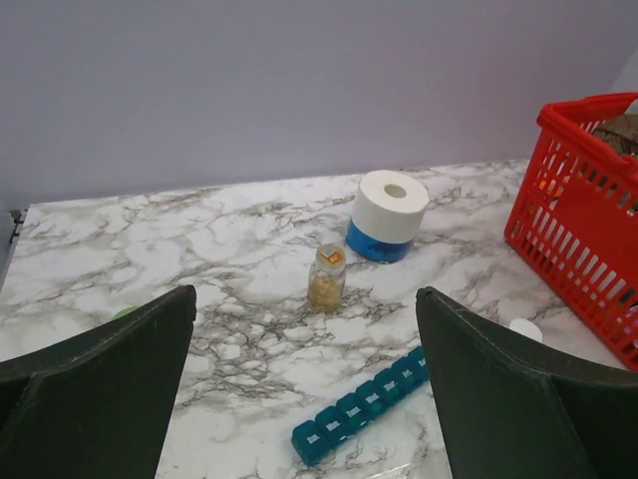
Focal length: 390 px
- How far forward until the jaws are level with the pill organizer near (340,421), in cm? Round it.
- Close to 4 cm.
- Need the left-right offset of the pill organizer wrt the fingertips. Report lengths in cm. Round it.
- Roughly 3 cm right for the pill organizer.
